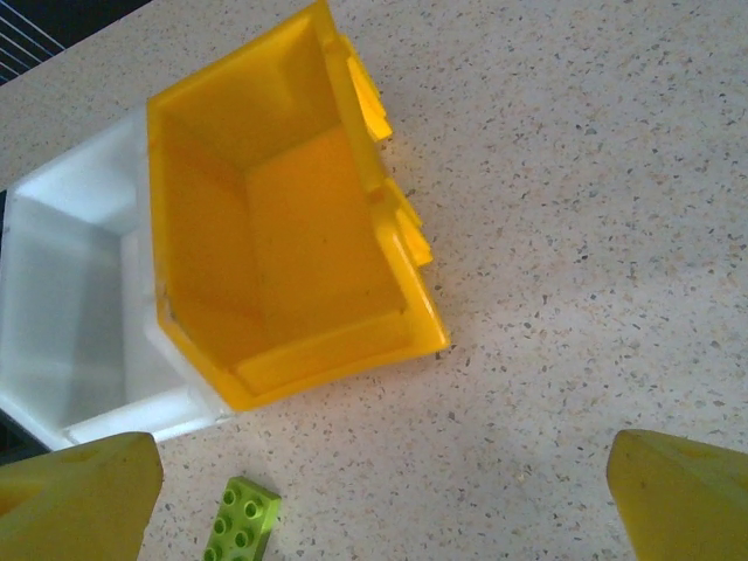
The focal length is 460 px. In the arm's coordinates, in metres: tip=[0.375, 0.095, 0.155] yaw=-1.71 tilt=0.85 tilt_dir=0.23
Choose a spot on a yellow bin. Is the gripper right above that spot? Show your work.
Yellow bin: at (292, 248)
Going straight down, the gripper lands at: (495, 444)
Error right in the image ≈ -0.112 m
Error up in the image ≈ 0.116 m
Image right, in the arm's axes = (cos(yaw), sin(yaw)) = (cos(-1.71), sin(-1.71)) = (-0.139, -0.990)
Image up, in the arm's axes = (-sin(yaw), cos(yaw)) = (0.990, -0.139)
Move = error right × image right + error up × image up = -0.112 × (-0.139, -0.990) + 0.116 × (0.990, -0.139) = (0.130, 0.095) m
New position = tip + move = (0.375, 0.095) + (0.130, 0.095) = (0.505, 0.190) m
Distance to move = √(0.130² + 0.095²) = 0.161 m
Lined up (within 0.02 m)? 0.161 ≥ 0.02, so no
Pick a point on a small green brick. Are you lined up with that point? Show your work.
Small green brick: at (248, 513)
Going straight down, the gripper lands at: (495, 444)
Error right in the image ≈ -0.132 m
Error up in the image ≈ -0.037 m
Image right, in the arm's axes = (cos(yaw), sin(yaw)) = (cos(-1.71), sin(-1.71)) = (-0.139, -0.990)
Image up, in the arm's axes = (-sin(yaw), cos(yaw)) = (0.990, -0.139)
Move = error right × image right + error up × image up = -0.132 × (-0.139, -0.990) + (-0.037) × (0.990, -0.139) = (-0.018, 0.136) m
New position = tip + move = (0.375, 0.095) + (-0.018, 0.136) = (0.357, 0.231) m
Distance to move = √((-0.018)² + 0.136²) = 0.137 m
Lined up (within 0.02 m)? 0.137 ≥ 0.02, so no
